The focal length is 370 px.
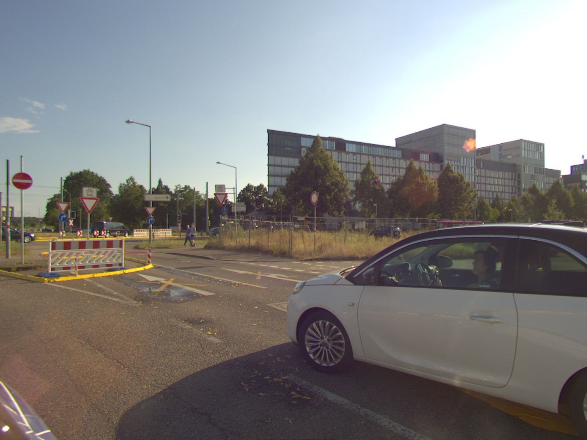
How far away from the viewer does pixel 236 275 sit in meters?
12.0

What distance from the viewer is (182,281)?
34.6ft

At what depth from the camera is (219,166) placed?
166 ft

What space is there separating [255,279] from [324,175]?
138ft

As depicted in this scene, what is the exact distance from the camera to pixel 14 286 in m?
9.92

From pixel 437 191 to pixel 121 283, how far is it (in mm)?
58389

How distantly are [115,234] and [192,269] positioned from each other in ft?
117

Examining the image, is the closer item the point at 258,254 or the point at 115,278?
the point at 115,278

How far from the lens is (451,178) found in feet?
221

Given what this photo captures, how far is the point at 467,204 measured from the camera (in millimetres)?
69122

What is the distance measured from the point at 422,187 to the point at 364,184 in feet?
37.3

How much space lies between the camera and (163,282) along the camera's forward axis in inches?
407

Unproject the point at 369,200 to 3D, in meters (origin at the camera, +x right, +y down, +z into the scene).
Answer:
(13.01, -3.27, 61.49)

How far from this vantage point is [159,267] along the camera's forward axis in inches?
576

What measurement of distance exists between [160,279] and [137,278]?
31.3 inches

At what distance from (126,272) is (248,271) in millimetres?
4015

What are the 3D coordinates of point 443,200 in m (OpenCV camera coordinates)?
(27.74, -3.60, 66.74)

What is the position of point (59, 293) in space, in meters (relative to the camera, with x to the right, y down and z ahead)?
(-5.40, 1.65, 8.65)

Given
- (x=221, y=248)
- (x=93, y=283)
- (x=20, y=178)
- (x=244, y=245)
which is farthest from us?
(x=221, y=248)

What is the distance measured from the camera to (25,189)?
13.2 m

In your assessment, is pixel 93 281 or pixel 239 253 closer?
pixel 93 281

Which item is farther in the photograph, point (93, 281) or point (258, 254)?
point (258, 254)

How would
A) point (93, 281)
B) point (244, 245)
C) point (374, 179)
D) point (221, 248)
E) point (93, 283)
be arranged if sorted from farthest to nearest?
1. point (374, 179)
2. point (221, 248)
3. point (244, 245)
4. point (93, 281)
5. point (93, 283)
